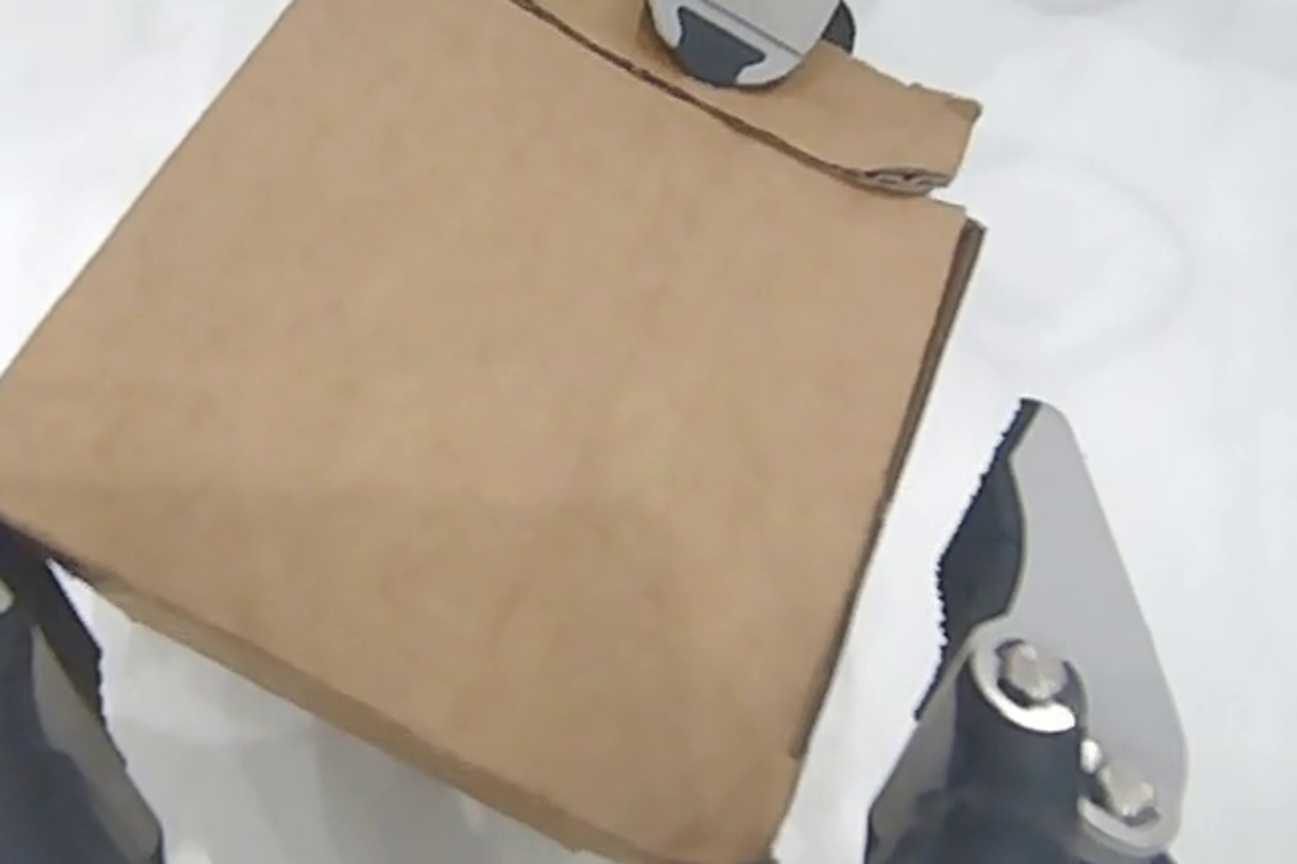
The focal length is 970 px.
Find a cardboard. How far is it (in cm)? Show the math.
Pixel: (494, 379)
Edges: (155, 178), (877, 526)
Span in the image = √((877 − 155)² + (526 − 178)²) = 801 px
Physical span ≈ 8.5 cm
Depth = focal length × physical span ÷ span in the image = 970 × 8.5 ÷ 801 = 10.3 cm
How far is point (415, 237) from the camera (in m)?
0.104
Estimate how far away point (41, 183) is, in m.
0.187
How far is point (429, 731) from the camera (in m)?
0.084
